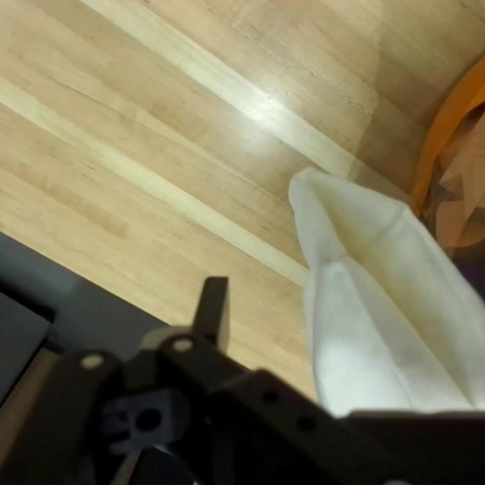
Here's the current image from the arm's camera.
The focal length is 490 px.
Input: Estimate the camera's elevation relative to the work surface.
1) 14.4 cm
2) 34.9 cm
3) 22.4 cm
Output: 2) 34.9 cm
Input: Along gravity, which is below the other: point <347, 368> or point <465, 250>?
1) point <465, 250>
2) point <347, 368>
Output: 1) point <465, 250>
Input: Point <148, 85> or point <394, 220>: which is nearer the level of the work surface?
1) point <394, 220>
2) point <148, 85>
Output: 2) point <148, 85>
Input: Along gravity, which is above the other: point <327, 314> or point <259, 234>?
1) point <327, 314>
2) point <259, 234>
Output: 1) point <327, 314>
